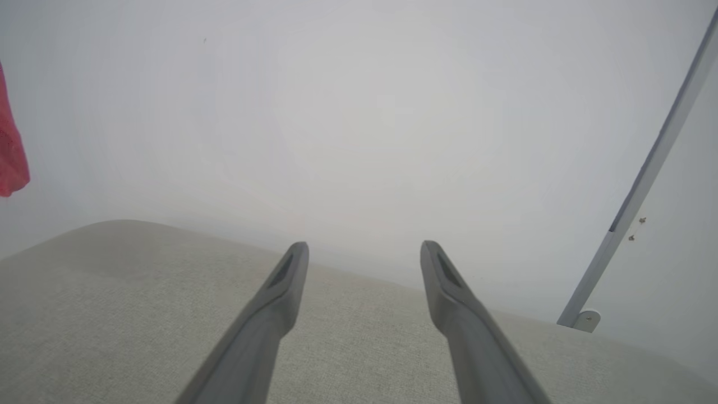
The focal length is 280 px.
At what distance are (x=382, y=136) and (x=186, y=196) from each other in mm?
504

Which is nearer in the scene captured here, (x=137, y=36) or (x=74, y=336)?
(x=74, y=336)

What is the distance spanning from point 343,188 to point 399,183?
0.372 ft

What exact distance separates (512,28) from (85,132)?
96.5cm

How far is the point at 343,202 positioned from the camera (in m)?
0.570

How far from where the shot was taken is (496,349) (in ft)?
0.211

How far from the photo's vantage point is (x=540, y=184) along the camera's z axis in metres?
0.460

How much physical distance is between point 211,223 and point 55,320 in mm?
380

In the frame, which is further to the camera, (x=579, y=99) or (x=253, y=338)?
(x=579, y=99)

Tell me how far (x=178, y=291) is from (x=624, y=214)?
742 millimetres

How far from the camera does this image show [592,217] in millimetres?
456

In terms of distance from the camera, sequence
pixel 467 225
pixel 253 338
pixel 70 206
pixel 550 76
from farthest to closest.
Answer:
pixel 70 206 → pixel 467 225 → pixel 550 76 → pixel 253 338

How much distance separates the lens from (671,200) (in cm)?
46.2

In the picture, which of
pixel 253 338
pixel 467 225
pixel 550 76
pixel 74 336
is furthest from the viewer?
pixel 467 225

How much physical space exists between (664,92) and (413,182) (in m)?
0.375

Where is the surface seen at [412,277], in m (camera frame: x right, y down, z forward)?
(0.115, 0.162, 0.593)

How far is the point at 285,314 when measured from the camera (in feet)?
0.263

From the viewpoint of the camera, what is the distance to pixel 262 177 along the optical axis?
0.596 metres

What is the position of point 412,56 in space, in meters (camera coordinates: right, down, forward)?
(0.084, -0.227, 0.436)

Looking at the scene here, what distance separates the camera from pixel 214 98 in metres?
0.555

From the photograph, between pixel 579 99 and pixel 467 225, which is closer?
pixel 579 99

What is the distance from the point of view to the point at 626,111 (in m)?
0.387

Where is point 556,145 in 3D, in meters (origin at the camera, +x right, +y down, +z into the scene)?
(0.310, -0.087, 0.431)
